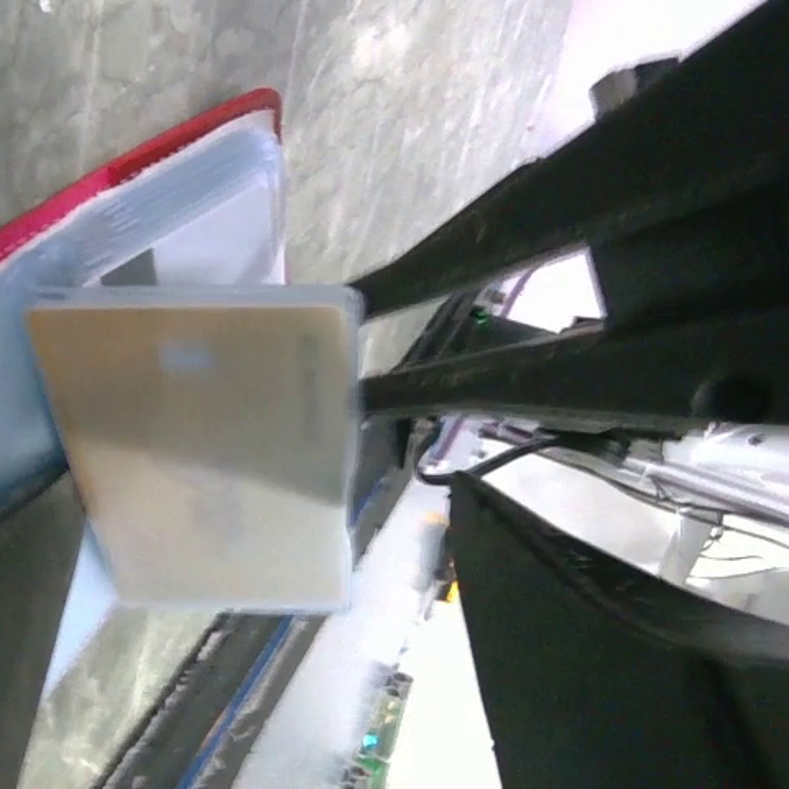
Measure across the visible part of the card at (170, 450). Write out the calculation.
Actual size ≈ 5.5 cm
Endpoints: (64, 450), (357, 450)
Apparent size = 357 - 64 = 293 px
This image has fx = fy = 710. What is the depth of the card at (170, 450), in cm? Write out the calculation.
Depth = focal length × actual size / apparent size = 710 × 5.5 / 293 = 13.3 cm
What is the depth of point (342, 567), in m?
0.15
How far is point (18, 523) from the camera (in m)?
0.11
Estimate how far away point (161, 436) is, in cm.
13.0
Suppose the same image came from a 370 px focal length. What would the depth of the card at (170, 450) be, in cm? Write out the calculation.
Depth = focal length × actual size / apparent size = 370 × 5.5 / 293 = 6.9 cm
